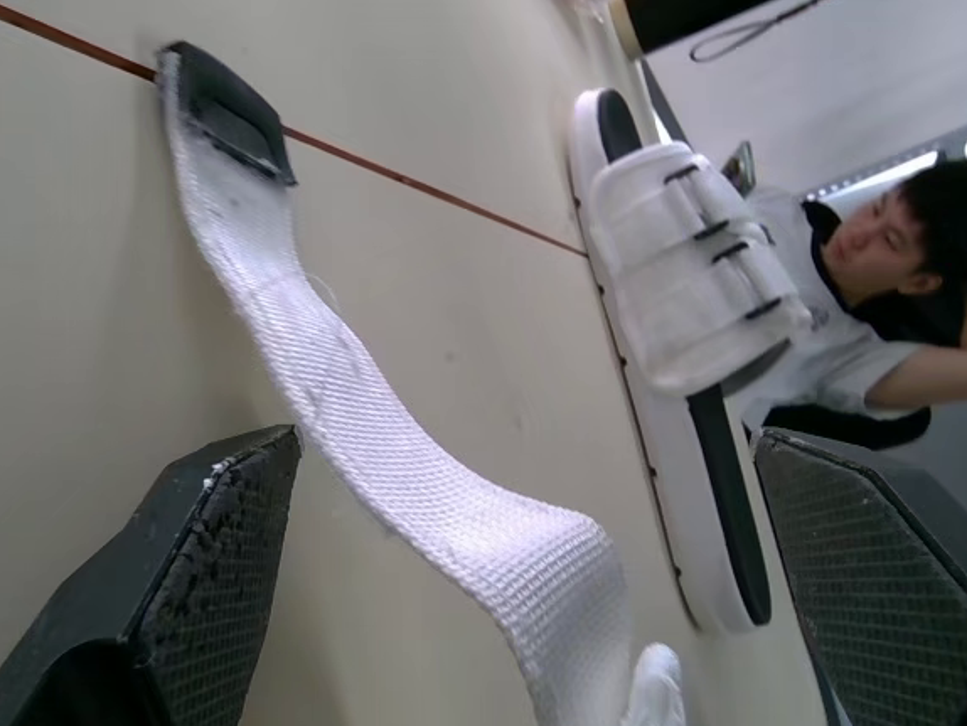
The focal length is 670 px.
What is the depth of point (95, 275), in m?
0.089
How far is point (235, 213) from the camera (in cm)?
10.7
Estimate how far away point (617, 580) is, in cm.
10.2
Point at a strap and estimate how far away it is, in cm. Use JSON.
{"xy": [536, 561], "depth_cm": 8.6}
